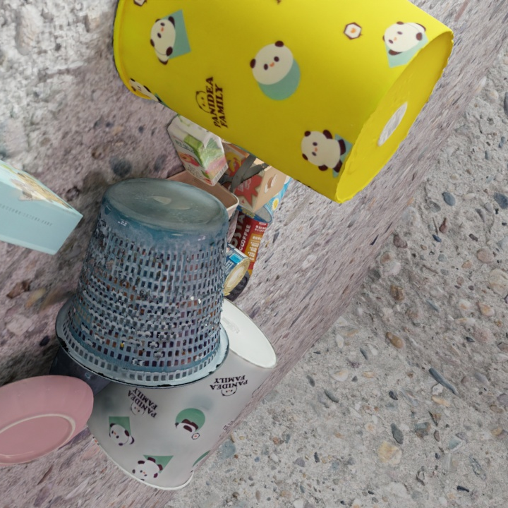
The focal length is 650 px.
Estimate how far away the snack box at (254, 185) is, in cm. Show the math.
Endpoints: (222, 143), (288, 181)
Physical size ≈ 11.3 cm
Size in the image = sqrt((288 - 222)^2 + (181 - 143)^2) = 76 px
Depth = focal length * physical size / size in the image = 650 * 11.3 / 76 = 96.6 cm
